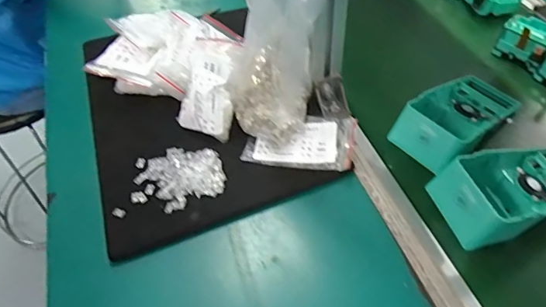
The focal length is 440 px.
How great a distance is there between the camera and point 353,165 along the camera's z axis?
0.469 m

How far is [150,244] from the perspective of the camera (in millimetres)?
445

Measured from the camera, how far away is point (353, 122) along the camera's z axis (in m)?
0.502

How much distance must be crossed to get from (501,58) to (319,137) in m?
0.330

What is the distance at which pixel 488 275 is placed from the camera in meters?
0.405

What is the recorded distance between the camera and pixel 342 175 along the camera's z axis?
0.469m

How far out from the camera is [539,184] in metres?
0.436

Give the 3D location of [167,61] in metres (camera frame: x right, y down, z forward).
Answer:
(-0.123, -0.110, 0.534)

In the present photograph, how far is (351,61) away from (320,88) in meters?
0.071

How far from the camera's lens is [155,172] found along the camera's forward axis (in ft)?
1.601

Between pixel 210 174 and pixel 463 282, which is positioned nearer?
pixel 463 282

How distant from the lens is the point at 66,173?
0.508 metres

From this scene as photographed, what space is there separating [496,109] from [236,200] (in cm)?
33.7

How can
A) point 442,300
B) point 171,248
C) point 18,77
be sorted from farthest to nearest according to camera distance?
point 18,77, point 171,248, point 442,300

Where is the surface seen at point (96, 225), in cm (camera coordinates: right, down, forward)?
(-16.5, 6.7, 46.1)

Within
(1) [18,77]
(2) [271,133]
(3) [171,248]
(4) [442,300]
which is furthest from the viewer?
(1) [18,77]

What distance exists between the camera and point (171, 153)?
49.8 cm

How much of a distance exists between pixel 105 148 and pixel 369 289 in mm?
369

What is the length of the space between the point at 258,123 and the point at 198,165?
0.079m

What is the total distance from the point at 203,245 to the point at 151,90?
0.716ft

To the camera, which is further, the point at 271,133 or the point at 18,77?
the point at 18,77

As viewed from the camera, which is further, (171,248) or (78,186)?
(78,186)

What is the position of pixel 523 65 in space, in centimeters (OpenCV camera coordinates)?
(37.0, -12.7, 58.5)
